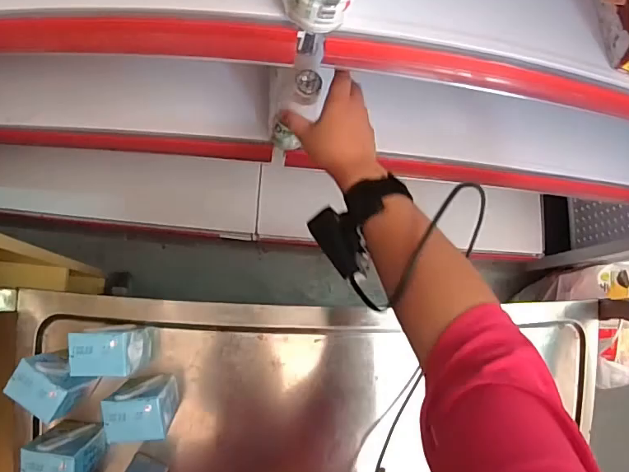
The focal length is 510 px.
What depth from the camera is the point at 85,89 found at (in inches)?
24.36

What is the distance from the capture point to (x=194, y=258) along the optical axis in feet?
3.82

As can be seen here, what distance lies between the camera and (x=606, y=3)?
431mm

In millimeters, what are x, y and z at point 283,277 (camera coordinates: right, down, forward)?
(-75, 100, 1231)

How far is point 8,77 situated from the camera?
591 mm

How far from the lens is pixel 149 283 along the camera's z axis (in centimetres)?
114.2

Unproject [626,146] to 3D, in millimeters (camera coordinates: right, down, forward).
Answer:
(579, -145, 786)

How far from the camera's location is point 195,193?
1.04 meters

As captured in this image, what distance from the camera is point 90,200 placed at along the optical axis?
1.00m

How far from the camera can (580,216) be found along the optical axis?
3.886 feet

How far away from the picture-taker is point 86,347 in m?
0.37

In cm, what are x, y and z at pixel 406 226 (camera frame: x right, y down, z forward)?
(7.3, -0.7, 39.9)
